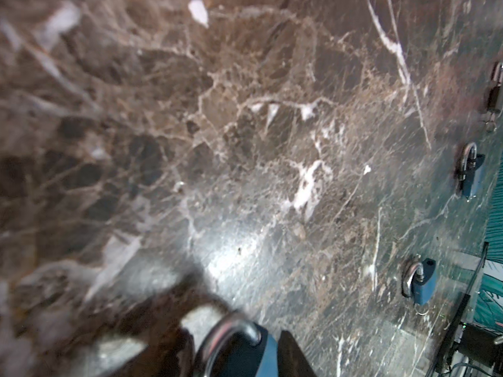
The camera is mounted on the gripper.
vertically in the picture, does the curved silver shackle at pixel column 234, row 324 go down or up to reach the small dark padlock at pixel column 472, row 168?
up
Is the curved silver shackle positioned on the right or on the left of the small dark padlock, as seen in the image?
left
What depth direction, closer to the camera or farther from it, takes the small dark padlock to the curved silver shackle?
closer
